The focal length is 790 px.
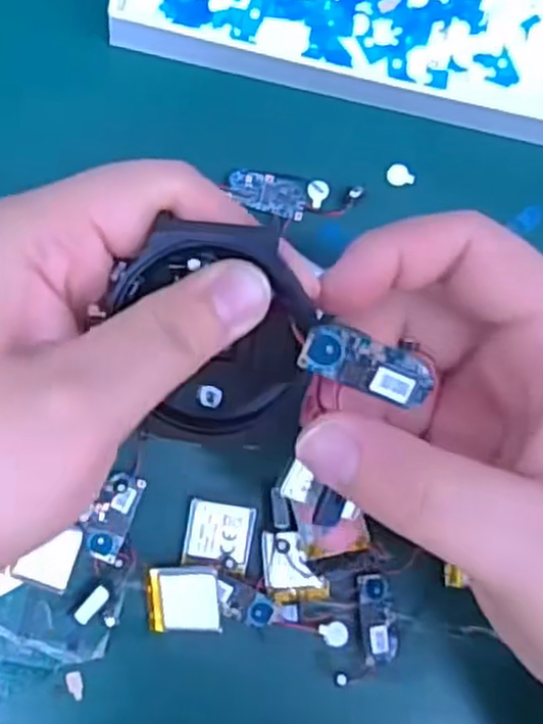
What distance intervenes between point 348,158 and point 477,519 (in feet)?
0.492

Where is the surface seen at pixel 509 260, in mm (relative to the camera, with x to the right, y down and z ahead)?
(53, -23, 186)

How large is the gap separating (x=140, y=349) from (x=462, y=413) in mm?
93

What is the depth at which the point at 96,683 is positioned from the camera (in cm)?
25.6

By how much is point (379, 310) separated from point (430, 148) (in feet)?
0.320

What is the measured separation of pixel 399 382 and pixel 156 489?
0.370ft

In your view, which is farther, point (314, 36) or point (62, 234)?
point (314, 36)

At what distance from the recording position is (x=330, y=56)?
27.3 cm

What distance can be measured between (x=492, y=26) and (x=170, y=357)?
0.629 ft

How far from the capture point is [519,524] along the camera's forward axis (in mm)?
164

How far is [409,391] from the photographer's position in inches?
6.89

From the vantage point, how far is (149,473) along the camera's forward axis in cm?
25.9

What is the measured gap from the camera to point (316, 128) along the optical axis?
10.76 inches

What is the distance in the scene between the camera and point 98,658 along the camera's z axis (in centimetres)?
25.7

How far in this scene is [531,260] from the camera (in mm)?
186

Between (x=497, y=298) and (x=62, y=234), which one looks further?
(x=497, y=298)

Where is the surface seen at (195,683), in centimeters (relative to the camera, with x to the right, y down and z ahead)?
(-2.6, 10.4, 26.3)

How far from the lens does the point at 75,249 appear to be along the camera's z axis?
6.63 inches

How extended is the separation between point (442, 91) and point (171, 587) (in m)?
0.191

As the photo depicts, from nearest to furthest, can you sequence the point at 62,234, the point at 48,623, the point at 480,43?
the point at 62,234
the point at 48,623
the point at 480,43

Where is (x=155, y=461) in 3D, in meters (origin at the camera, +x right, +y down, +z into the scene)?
(-0.039, 0.032, 0.260)

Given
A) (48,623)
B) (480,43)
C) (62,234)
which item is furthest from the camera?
(480,43)

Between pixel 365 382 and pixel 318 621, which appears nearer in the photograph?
pixel 365 382
